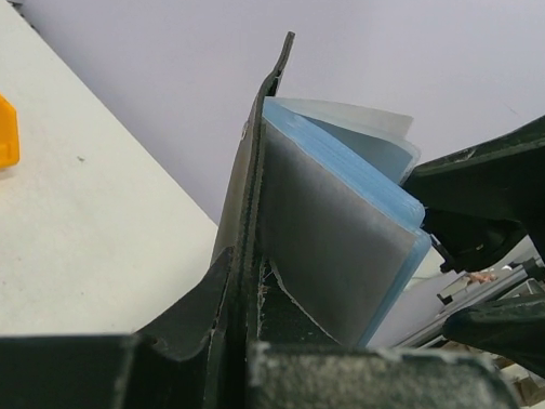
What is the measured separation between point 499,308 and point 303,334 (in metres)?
0.073

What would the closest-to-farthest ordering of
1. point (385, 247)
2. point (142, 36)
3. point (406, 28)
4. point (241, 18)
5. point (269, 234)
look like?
point (385, 247), point (269, 234), point (406, 28), point (241, 18), point (142, 36)

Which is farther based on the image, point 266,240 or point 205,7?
point 205,7

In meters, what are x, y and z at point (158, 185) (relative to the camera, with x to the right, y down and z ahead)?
(-0.212, -0.035, 0.786)

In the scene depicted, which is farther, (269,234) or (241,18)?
(241,18)

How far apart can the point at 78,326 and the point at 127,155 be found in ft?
1.251

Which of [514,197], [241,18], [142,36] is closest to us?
[514,197]

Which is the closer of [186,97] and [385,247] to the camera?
[385,247]

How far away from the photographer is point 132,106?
0.866 metres

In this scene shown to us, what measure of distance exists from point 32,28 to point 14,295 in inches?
24.01

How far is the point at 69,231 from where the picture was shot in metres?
0.550

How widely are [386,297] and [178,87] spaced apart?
793 mm

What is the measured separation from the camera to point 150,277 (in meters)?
0.611

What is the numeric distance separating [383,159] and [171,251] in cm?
57.6

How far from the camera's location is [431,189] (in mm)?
162

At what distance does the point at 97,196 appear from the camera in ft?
2.092

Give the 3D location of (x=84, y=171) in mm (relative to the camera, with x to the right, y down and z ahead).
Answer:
(-291, -51, 652)

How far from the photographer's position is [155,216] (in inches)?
28.08

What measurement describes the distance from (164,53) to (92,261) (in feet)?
1.506

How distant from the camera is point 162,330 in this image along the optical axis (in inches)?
3.08

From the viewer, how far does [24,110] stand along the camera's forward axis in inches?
25.02

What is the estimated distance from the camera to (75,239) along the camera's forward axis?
54.8 cm

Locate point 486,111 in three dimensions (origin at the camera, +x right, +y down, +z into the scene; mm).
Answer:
(359, -155, 721)
